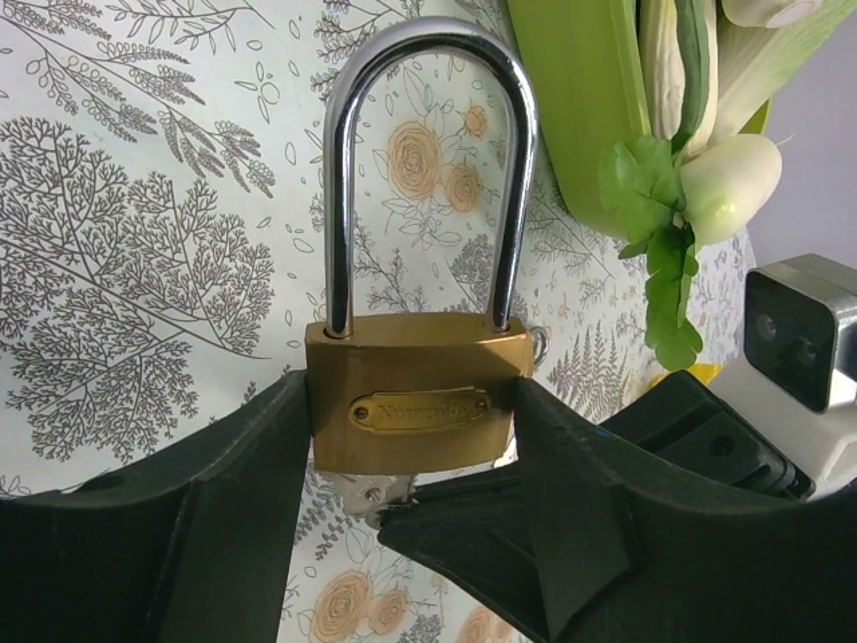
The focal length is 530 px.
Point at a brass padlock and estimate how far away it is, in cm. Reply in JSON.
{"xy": [409, 389], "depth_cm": 13.7}
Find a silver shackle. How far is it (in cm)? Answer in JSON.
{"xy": [409, 39], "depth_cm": 10.7}
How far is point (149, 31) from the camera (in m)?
0.175
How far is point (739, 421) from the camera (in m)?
0.168
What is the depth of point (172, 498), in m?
0.067
